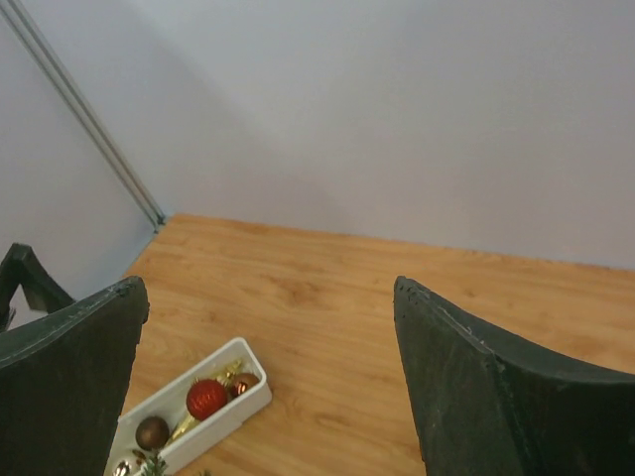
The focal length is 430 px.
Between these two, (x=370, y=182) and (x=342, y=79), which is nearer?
(x=342, y=79)

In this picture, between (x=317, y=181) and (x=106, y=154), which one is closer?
(x=317, y=181)

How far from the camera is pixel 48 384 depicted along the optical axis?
8.4 centimetres

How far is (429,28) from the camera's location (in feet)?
1.651

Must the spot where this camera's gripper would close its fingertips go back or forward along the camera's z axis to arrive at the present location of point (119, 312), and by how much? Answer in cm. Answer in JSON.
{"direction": "back", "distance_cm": 2.8}

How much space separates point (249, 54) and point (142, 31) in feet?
0.655

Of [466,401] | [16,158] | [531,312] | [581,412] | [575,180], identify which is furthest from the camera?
[16,158]

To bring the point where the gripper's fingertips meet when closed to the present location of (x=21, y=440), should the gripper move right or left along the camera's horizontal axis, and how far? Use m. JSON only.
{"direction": "left", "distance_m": 0.037}

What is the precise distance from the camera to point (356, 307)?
70.8 cm

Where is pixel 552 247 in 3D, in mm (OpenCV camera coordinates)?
(349, 14, 664)

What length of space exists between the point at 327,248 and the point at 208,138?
308mm

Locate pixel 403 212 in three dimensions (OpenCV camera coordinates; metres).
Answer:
(0.142, -0.043, 0.733)

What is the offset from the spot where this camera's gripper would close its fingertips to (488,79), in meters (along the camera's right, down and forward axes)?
(0.220, -0.206, 0.372)

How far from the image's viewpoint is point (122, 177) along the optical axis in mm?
966

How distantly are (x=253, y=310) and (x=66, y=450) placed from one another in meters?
0.675

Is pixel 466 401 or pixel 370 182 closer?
pixel 466 401

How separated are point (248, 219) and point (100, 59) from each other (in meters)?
0.424

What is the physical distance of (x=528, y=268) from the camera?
2.234ft

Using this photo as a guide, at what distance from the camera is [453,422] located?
3.71 inches

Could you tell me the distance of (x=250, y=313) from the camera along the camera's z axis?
755 mm

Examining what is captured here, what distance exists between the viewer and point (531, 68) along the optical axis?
1.618ft

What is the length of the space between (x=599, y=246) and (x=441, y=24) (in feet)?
1.271

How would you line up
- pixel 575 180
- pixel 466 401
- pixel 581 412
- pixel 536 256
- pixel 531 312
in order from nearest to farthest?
pixel 581 412 < pixel 466 401 < pixel 575 180 < pixel 531 312 < pixel 536 256

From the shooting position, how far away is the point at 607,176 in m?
0.552

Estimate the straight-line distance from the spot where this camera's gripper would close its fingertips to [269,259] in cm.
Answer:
69.7

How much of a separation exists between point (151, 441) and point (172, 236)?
19.68 inches

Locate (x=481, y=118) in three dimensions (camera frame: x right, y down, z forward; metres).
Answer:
(0.208, -0.153, 0.559)
